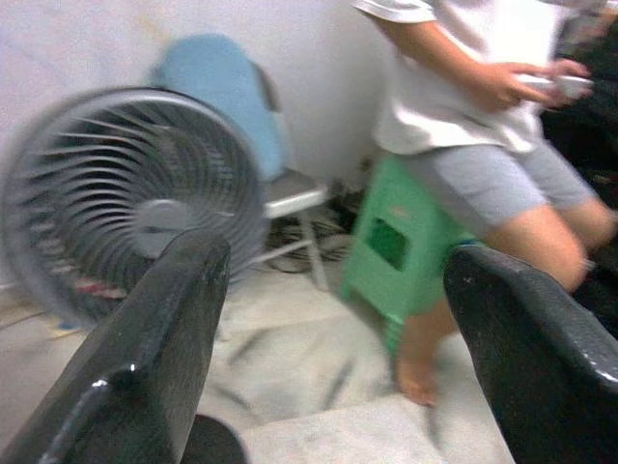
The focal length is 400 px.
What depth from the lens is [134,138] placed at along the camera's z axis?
0.359 metres

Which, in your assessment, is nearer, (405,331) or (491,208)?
(491,208)

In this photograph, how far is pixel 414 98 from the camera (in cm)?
86.7

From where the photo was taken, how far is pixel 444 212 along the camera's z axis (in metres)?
0.972

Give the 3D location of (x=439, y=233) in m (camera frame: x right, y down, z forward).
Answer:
(0.319, 0.001, 1.004)

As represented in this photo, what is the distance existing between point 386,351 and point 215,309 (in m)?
1.155

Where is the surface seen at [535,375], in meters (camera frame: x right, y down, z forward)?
(0.037, 0.024, 0.067)

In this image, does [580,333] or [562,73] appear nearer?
[580,333]

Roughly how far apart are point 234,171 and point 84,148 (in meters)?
0.146

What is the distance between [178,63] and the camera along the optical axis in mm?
1037

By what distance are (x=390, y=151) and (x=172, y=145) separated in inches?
27.11

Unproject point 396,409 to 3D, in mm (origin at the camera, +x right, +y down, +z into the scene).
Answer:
(209, 452, 1010)

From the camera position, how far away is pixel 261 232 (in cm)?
47.9

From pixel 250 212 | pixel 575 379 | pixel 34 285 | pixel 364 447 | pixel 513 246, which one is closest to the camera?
pixel 575 379

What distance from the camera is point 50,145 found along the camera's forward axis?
12.53 inches

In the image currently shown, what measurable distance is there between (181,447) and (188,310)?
2.6 cm

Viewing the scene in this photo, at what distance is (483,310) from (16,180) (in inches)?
14.52

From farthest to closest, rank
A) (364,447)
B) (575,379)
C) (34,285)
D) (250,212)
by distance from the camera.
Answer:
1. (364,447)
2. (250,212)
3. (34,285)
4. (575,379)

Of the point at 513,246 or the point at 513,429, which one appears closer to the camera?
the point at 513,429

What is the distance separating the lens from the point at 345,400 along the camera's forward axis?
3.313 feet

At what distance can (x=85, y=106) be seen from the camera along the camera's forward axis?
1.081ft

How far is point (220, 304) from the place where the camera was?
0.093 m

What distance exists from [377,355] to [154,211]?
3.043 feet
